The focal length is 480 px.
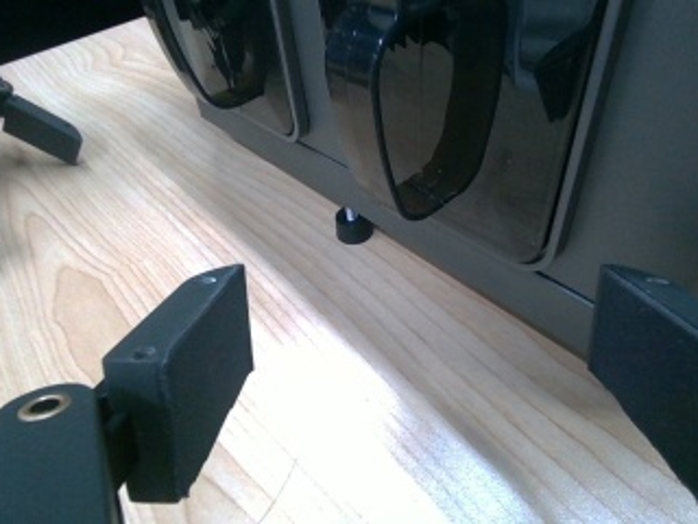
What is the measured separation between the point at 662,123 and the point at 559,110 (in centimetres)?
2.1

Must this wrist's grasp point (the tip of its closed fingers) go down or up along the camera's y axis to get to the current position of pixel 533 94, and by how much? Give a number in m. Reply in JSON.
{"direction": "up", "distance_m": 0.045}

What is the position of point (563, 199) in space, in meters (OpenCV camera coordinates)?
(0.054, -0.016, 0.115)

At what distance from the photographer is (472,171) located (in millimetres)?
126

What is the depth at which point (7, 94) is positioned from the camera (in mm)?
287

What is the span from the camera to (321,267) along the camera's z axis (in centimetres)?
21.5

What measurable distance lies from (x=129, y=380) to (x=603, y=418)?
0.466ft

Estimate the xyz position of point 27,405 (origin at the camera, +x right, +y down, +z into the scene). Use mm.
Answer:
(-42, 19, 65)

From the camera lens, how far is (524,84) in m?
0.11

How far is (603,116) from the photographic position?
100 mm

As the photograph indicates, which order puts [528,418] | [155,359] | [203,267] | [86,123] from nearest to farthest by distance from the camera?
[155,359] < [528,418] < [203,267] < [86,123]

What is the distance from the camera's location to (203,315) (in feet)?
0.26

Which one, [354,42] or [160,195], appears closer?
[354,42]

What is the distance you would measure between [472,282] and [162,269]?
144mm

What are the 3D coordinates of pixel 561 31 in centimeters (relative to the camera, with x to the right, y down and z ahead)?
(4.3, -4.7, 9.4)

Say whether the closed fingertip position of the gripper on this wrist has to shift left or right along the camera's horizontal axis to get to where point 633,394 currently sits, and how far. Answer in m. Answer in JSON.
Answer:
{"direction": "right", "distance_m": 0.034}

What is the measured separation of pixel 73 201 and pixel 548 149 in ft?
0.88

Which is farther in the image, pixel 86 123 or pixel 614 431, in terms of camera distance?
pixel 86 123

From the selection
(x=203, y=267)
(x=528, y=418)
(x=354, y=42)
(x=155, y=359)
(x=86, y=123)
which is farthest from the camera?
(x=86, y=123)

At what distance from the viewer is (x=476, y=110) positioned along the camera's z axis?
0.12m

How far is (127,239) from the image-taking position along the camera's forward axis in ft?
0.82

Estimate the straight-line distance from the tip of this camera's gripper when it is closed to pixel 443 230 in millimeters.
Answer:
66

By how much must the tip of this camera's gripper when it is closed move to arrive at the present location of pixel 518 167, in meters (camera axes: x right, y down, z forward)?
(0.027, -0.031, 0.009)

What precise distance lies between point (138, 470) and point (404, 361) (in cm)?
11.5

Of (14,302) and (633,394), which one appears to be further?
(14,302)

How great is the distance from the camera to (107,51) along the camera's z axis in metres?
0.45

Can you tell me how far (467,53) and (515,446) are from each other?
4.56 inches
